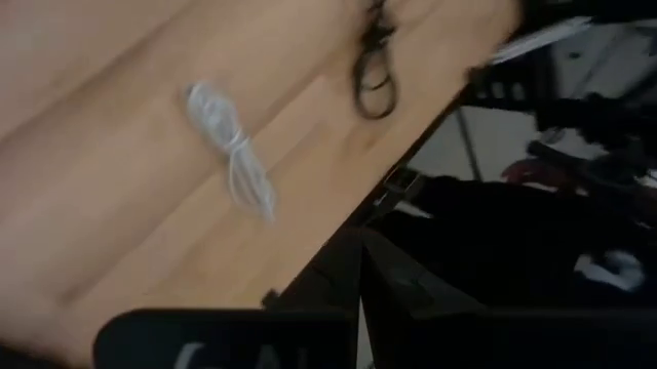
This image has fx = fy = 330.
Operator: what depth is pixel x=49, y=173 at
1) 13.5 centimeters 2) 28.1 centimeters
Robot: 2
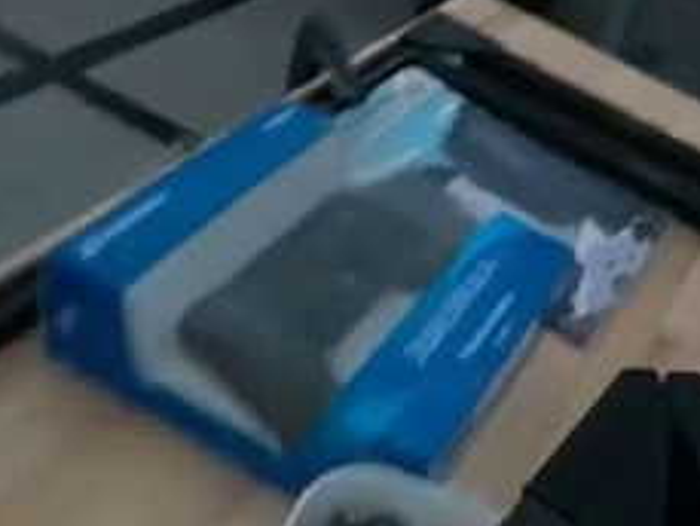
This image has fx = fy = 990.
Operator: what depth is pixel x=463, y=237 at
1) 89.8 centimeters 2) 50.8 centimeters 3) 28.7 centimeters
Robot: 2
